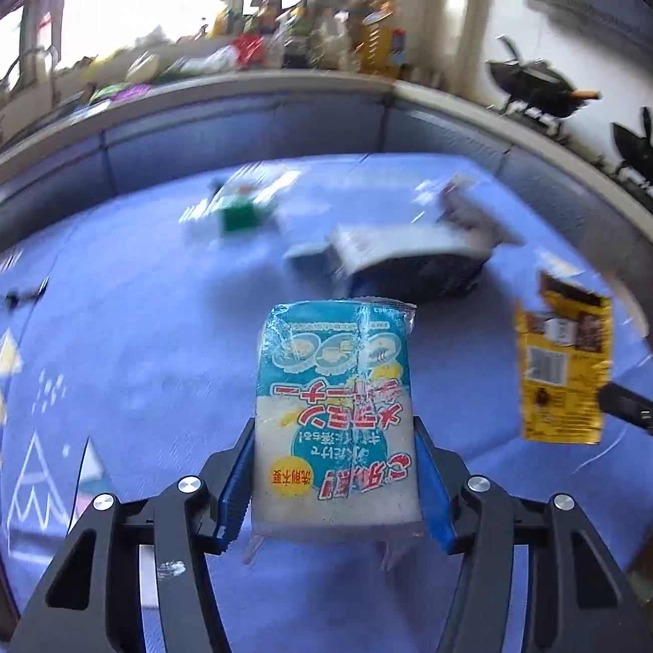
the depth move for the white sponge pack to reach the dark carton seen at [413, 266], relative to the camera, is farther
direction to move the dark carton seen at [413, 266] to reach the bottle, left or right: left
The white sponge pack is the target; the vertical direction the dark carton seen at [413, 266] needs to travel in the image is down.
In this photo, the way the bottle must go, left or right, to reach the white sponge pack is right.
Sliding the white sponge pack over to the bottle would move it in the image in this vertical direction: up.
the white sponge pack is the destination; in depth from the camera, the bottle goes closer
